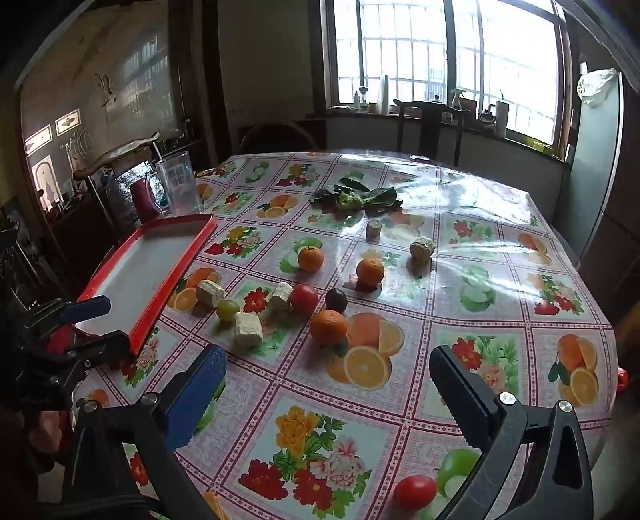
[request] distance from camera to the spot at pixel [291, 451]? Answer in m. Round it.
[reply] 0.16 meters
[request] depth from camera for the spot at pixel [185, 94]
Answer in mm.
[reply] 1183 millimeters
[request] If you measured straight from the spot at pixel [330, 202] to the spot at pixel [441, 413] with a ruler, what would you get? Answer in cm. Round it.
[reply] 41 centimeters
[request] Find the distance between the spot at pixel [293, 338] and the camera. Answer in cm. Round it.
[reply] 25 centimeters
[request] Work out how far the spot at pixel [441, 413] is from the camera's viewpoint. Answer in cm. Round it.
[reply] 18 centimeters
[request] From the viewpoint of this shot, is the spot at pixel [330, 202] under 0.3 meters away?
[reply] no
